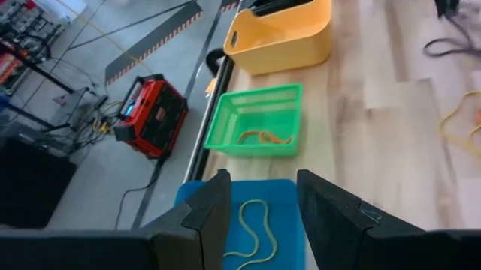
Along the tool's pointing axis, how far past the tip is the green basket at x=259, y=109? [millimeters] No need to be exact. 340 millimeters
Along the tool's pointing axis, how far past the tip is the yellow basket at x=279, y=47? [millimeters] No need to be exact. 354 millimeters
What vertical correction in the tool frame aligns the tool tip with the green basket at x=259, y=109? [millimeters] down: 50 millimeters
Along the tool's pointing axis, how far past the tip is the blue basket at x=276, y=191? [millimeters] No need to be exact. 187 millimeters
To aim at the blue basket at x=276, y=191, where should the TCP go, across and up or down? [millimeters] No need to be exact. right: 34 millimeters, down: 125 millimeters
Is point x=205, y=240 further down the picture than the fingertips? yes
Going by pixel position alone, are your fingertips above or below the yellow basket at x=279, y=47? below
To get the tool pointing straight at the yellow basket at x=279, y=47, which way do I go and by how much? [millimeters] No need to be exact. right: 53 millimeters, up: 58 millimeters
